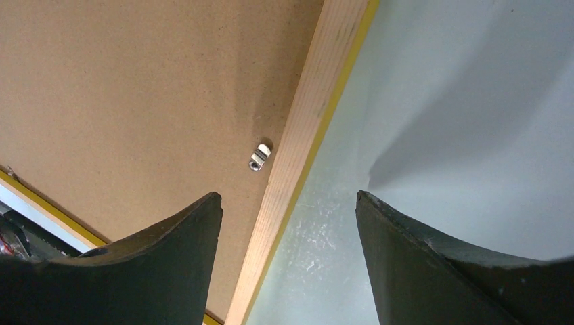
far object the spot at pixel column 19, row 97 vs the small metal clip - The spot at pixel column 19, row 97.
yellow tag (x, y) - Yellow tag not visible.
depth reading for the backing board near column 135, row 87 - 18.4 centimetres.
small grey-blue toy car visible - No.
